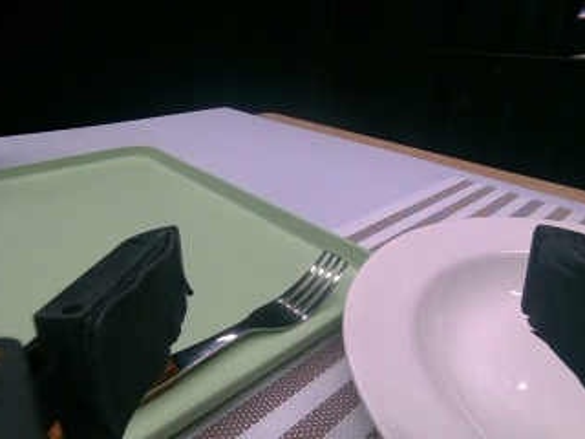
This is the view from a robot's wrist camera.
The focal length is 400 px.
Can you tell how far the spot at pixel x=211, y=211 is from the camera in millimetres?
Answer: 335
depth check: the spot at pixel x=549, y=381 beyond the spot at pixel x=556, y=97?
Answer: no
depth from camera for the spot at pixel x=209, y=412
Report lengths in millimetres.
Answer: 162
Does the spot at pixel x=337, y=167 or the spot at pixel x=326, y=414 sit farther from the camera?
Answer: spot at pixel x=337, y=167
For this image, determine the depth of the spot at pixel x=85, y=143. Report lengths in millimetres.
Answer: 541
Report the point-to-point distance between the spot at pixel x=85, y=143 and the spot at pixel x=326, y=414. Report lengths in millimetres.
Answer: 510
